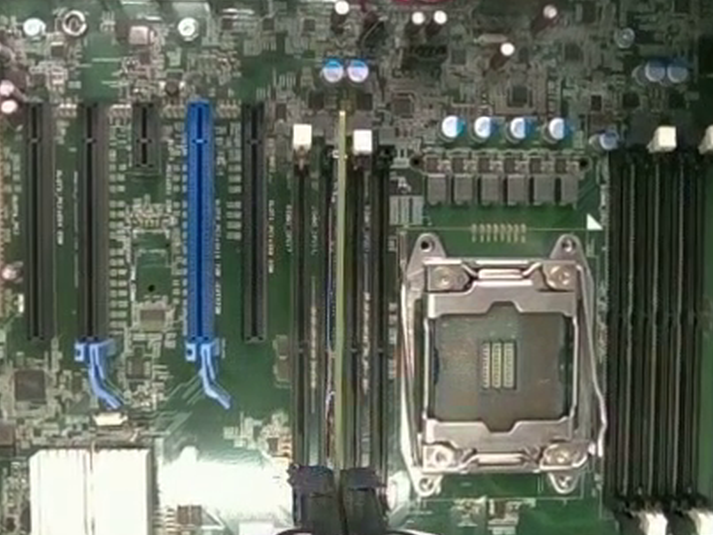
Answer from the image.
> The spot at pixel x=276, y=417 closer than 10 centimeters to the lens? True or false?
false
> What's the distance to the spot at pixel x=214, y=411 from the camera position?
27.0 centimeters
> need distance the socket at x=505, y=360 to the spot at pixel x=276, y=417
9.2 centimeters
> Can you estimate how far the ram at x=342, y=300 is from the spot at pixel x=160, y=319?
7.1 centimeters
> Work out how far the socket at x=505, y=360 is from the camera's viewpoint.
27.9 centimeters
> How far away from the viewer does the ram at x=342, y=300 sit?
26.5 centimeters
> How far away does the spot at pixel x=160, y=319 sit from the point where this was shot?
26.6 centimeters
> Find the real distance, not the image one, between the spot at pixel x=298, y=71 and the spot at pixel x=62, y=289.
12.4 centimeters
